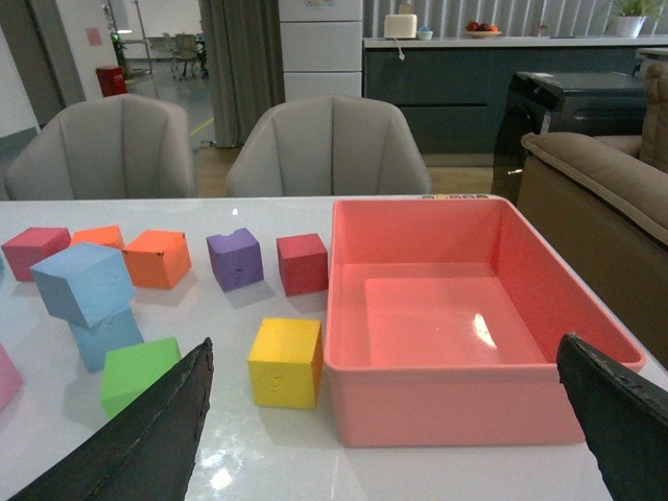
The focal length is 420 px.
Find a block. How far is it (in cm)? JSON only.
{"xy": [286, 354], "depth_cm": 38.1}
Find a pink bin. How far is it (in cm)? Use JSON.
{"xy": [453, 305], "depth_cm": 54.4}
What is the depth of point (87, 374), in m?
0.45
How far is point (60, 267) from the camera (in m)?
0.40
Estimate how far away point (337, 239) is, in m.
0.55
